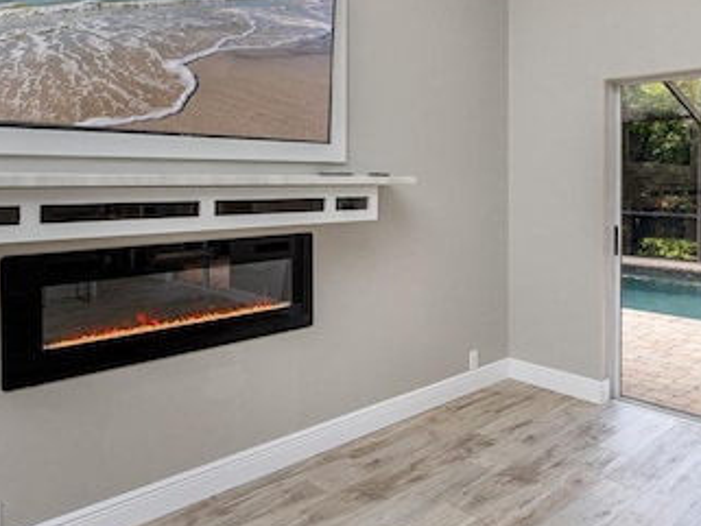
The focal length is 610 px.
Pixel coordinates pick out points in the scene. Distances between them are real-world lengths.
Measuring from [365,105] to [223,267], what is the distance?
118 centimetres

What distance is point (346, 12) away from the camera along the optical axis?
10.3 feet

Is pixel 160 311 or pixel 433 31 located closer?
pixel 160 311

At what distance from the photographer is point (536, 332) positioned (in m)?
4.21

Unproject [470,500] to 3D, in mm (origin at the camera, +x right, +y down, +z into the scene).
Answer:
(554, 1051, 2825)

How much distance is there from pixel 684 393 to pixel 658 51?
2105 millimetres

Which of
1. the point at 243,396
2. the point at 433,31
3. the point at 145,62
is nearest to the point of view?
the point at 145,62

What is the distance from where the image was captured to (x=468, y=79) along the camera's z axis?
3847mm

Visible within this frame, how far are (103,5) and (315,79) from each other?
1.03m

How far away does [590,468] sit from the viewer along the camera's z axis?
10.0ft

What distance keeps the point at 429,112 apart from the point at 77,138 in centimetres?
201

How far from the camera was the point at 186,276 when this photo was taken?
2.80m

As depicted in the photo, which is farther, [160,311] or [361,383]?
[361,383]

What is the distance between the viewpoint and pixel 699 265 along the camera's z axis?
11.5ft

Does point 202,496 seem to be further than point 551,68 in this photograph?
No

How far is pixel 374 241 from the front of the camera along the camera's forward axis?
348cm

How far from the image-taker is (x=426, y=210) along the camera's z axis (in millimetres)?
3723

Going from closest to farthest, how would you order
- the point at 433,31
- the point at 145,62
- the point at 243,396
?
the point at 145,62, the point at 243,396, the point at 433,31

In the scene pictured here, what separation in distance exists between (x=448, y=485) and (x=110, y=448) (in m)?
1.49

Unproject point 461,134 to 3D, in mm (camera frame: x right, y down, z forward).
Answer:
(737, -849, 3854)

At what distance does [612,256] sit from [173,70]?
281 centimetres

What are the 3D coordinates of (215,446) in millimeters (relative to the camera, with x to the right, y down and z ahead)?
(-595, 814, 2960)

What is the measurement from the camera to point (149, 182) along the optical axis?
2441mm
